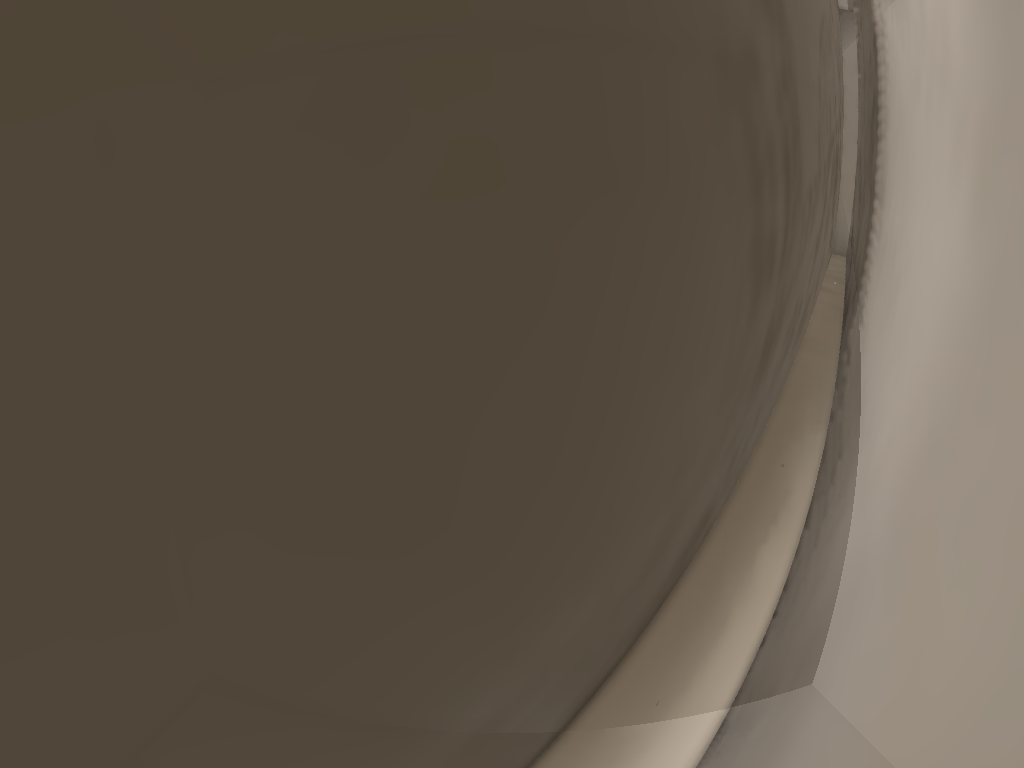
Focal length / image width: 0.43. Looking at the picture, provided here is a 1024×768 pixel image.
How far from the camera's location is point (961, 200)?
15.0 cm

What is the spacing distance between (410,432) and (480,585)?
8.1 centimetres

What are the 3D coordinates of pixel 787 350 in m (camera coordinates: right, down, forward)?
(0.663, -0.081, 0.927)

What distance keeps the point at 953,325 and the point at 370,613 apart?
1.003 feet

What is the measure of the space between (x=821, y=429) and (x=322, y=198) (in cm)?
119.1

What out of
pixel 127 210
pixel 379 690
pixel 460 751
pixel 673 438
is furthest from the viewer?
pixel 673 438

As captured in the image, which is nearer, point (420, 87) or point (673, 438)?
point (420, 87)

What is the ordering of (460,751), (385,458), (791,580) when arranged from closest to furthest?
1. (385,458)
2. (460,751)
3. (791,580)

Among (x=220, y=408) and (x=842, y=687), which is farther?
(x=842, y=687)

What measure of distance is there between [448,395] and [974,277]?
253 mm

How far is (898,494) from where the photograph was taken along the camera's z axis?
0.19 metres

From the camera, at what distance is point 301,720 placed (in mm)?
102

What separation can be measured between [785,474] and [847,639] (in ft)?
2.43

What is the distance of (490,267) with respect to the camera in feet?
0.37

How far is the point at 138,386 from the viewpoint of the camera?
2.21 inches

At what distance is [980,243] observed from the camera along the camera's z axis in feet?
0.40

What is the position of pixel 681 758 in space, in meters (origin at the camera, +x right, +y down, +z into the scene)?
(0.193, 0.426, 0.353)

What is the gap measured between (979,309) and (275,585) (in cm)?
28.6

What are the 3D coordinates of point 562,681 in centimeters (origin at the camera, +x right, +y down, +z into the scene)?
(4.1, 24.1, 30.3)

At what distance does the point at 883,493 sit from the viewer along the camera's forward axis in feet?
0.73

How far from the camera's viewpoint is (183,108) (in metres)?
0.05

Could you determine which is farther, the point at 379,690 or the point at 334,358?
the point at 379,690

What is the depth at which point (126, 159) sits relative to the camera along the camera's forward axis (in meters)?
0.04
